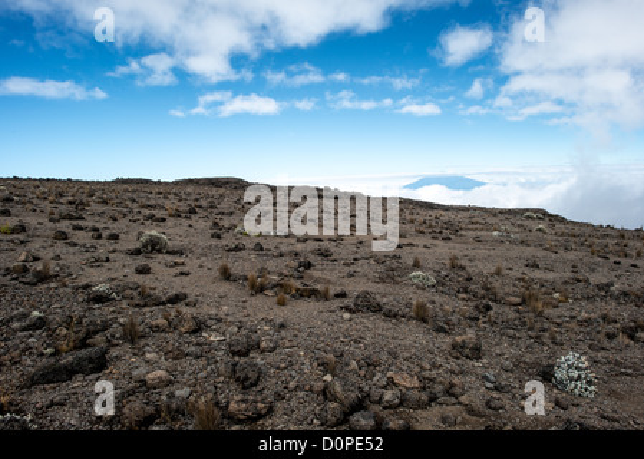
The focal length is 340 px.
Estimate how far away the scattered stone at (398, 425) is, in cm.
406.6
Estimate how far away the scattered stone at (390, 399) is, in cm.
451.2
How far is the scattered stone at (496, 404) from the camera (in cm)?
458.8
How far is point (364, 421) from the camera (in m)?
4.043
